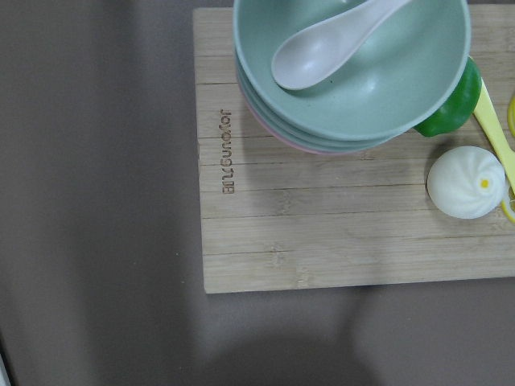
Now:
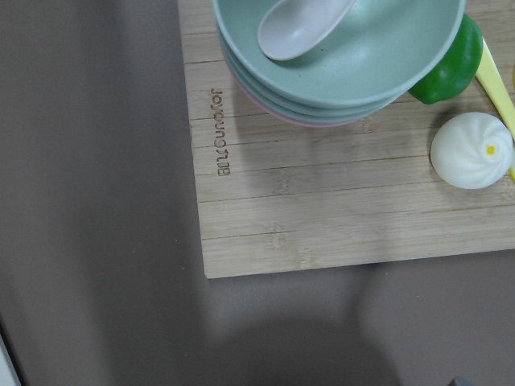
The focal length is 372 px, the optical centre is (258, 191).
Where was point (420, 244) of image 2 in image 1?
[413, 269]
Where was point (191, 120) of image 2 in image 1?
[200, 138]
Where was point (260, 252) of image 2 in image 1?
[259, 270]
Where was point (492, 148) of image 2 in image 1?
[486, 181]
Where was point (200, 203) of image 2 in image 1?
[204, 219]
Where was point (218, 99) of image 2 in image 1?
[227, 120]
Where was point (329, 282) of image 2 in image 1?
[324, 302]
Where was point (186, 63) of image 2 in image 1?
[197, 84]
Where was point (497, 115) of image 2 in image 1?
[491, 150]
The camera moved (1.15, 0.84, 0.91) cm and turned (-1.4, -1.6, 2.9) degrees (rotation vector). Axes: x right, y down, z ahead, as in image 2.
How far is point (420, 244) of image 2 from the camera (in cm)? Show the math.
In image 1: (413, 269)
Lens distortion: small
With the camera's turn undone = (413, 269) rotated by (1.4, 1.6, -2.9) degrees = (428, 252)
Parallax in x = 428 - 420 = 8 px, too small to triangulate
Depth by eye ≈ 31.4 cm
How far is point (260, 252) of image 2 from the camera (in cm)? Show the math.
In image 1: (259, 270)
Lens distortion: small
With the camera's turn undone = (259, 270) rotated by (1.4, 1.6, -2.9) degrees = (273, 260)
Parallax in x = 273 - 260 = 13 px
Pixels from centre = 273 - 258 = 15 px
Depth = (focal length × move right - pixels from centre × move ahead) / parallax = (372 × 1.15 - 15 × 0.91) / 13 = (427.8 - 13.65) / 13 = 414.15 / 13 = 31.9 cm
